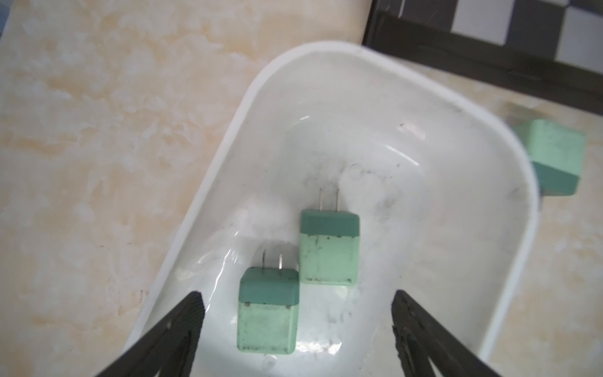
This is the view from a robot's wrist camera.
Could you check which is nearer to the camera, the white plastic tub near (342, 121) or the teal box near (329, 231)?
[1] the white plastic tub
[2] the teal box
2
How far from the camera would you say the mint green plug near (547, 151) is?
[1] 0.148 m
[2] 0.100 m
1
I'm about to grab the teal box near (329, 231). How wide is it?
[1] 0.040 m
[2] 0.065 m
1
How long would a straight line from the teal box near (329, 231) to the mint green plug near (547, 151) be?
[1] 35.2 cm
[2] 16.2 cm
2
